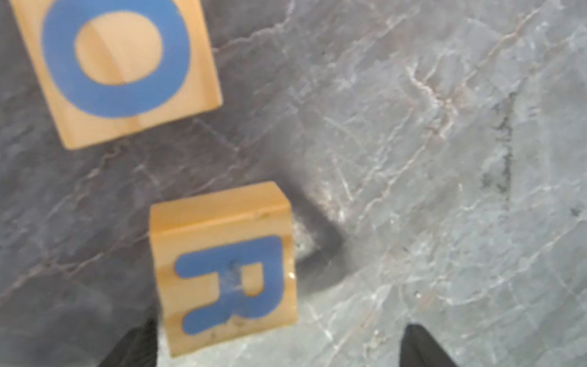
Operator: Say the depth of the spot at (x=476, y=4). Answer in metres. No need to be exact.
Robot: 0.10 m
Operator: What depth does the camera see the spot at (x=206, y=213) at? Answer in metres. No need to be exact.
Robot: 0.08 m
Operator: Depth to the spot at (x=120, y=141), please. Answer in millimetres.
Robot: 83 mm
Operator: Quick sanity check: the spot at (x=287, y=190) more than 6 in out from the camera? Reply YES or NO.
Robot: NO
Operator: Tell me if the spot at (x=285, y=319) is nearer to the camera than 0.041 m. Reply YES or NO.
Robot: NO
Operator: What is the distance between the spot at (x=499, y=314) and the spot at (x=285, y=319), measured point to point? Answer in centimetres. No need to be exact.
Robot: 9 cm
